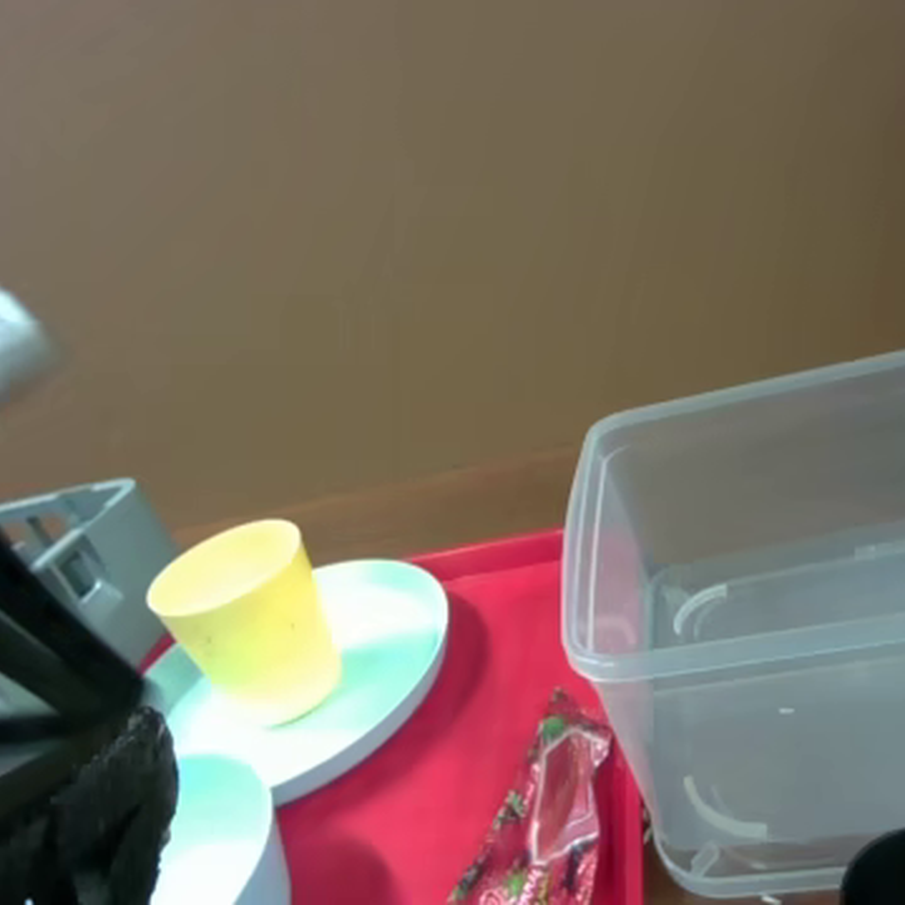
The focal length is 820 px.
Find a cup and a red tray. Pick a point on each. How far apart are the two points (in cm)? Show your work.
Cup: pixel (235, 604), depth ~ 36.7 cm
Red tray: pixel (380, 830), depth ~ 33.5 cm
Gap across the image ~ 11.4 cm
Depth gap = 36.7 - 33.5 = 3.2 cm
Distance = sqrt(gap across the image**2 + depth gap**2) = sqrt(11.4**2 + 3.2**2) = 11.8 cm
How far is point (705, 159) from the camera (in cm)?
54.4
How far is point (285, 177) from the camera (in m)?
0.569
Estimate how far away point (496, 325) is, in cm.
60.3
